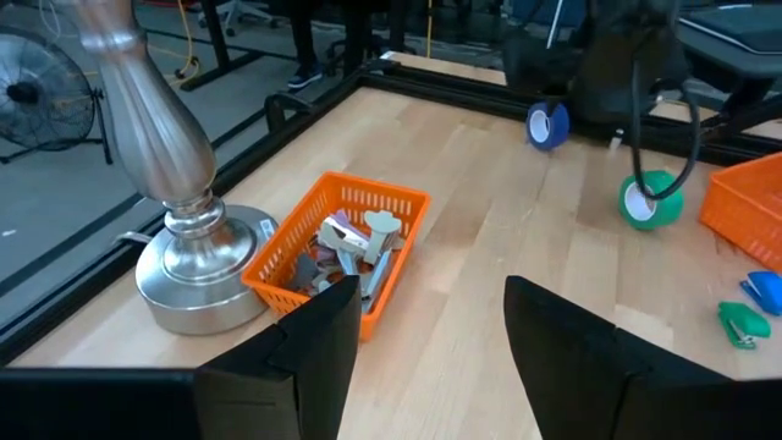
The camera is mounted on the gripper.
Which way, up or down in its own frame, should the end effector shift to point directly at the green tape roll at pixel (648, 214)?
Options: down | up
down
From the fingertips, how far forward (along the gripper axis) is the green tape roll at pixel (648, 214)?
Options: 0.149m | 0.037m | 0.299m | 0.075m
0.299m
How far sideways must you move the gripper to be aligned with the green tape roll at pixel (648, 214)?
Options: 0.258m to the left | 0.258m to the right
0.258m to the right
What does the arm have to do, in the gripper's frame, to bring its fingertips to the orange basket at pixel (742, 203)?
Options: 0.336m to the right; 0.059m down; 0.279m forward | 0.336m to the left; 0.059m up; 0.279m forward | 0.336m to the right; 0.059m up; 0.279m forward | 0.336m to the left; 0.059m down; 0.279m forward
0.336m to the right; 0.059m down; 0.279m forward
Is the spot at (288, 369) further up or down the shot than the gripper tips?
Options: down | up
down
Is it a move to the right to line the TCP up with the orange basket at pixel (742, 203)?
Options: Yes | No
Yes
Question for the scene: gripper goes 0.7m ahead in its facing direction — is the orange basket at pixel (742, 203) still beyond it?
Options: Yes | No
No
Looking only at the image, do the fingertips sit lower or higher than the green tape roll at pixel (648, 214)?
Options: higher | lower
lower
